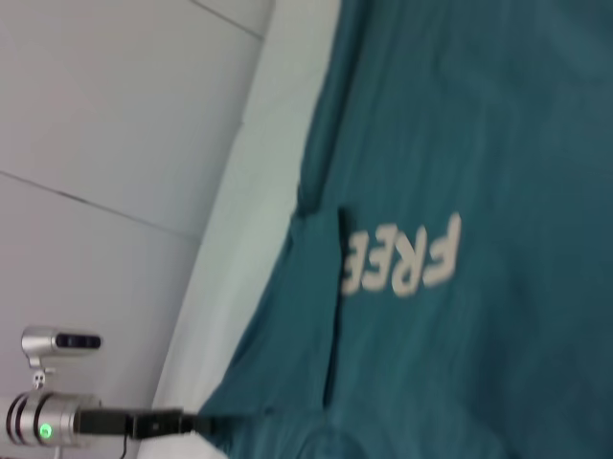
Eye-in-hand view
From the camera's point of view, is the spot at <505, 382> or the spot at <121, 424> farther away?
the spot at <121, 424>
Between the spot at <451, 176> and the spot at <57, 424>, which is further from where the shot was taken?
the spot at <57, 424>
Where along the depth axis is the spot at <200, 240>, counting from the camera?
around 102.1 cm
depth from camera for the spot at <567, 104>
around 34.4 cm
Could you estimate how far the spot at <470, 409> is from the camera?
around 32.5 cm
